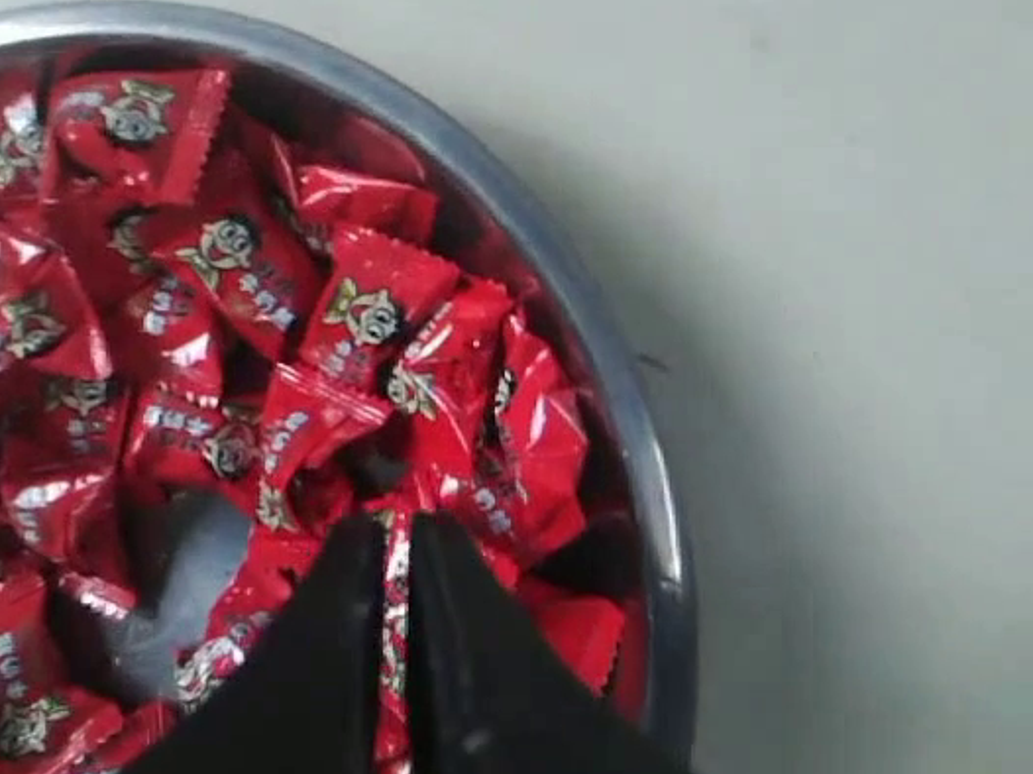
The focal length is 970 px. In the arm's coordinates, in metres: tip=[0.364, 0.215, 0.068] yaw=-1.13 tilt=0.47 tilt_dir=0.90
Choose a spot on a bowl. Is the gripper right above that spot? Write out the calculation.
Bowl: pixel (297, 81)
Where the gripper would land: (471, 514)
Error right in the picture: about -0.034 m
Error up in the picture: about 0.083 m
Picture right, in the arm's axes = (cos(yaw), sin(yaw)) = (cos(-1.13), sin(-1.13)) = (0.427, -0.904)
Picture up, in the arm's axes = (-sin(yaw), cos(yaw)) = (0.904, 0.427)
Move = error right * picture right + error up * picture up = -0.034 * (0.427, -0.904) + 0.083 * (0.904, 0.427) = (0.061, 0.066) m
New position = tip + move = (0.364, 0.215) + (0.061, 0.066) = (0.425, 0.281) m
Length of the move = sqrt(0.061^2 + 0.066^2) = 0.090 m
Lined up (within 0.02 m)? 0.090 >= 0.02, so no
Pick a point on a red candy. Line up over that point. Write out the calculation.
Red candy: pixel (385, 287)
Where the gripper would land: (471, 514)
Error right in the picture: about -0.018 m
Error up in the picture: about 0.045 m
Picture right, in the arm's axes = (cos(yaw), sin(yaw)) = (cos(-1.13), sin(-1.13)) = (0.427, -0.904)
Picture up, in the arm's axes = (-sin(yaw), cos(yaw)) = (0.904, 0.427)
Move = error right * picture right + error up * picture up = -0.018 * (0.427, -0.904) + 0.045 * (0.904, 0.427) = (0.033, 0.035) m
New position = tip + move = (0.364, 0.215) + (0.033, 0.035) = (0.397, 0.250) m
Length of the move = sqrt(0.033^2 + 0.035^2) = 0.048 m
Lined up to begin with (within 0.02 m)? 0.048 >= 0.02, so no
